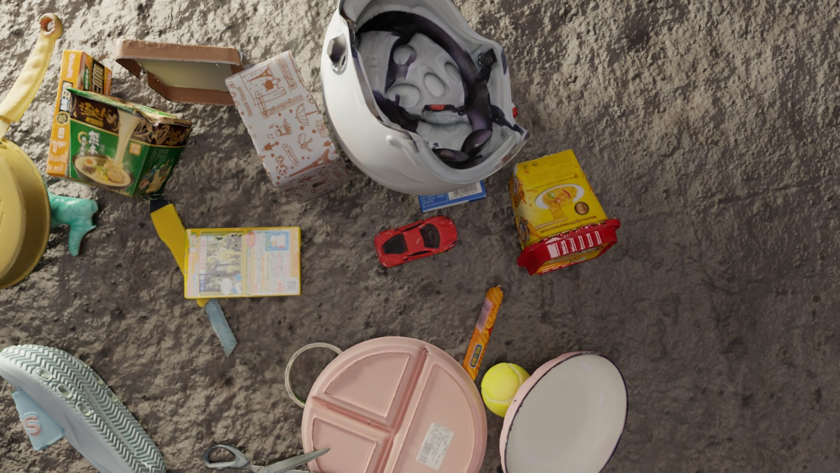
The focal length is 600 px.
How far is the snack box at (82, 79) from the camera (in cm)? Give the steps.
Edges: (86, 52), (67, 178)
Real size ≈ 15.7 cm
Size in the image = √((86 − 67)² + (178 − 52)²) = 127 px
Distance = focal length × real size ÷ size in the image = 600 × 15.7 ÷ 127 = 74.2 cm
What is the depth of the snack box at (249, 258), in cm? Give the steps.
Edges: (185, 264), (300, 261)
Real size ≈ 14.3 cm
Size in the image = √((300 − 185)² + (264 − 261)²) = 115 px
Distance = focal length × real size ÷ size in the image = 600 × 14.3 ÷ 115 = 74.6 cm
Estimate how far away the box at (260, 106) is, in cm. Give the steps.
Edges: (121, 40), (319, 196)
Real size ≈ 29.2 cm
Size in the image = √((319 − 121)² + (196 − 40)²) = 252 px
Distance = focal length × real size ÷ size in the image = 600 × 29.2 ÷ 252 = 69.5 cm
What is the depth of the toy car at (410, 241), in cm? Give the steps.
Edges: (376, 252), (456, 229)
Real size ≈ 10.6 cm
Size in the image = √((456 − 376)² + (252 − 229)²) = 83 px
Distance = focal length × real size ÷ size in the image = 600 × 10.6 ÷ 83 = 76.6 cm
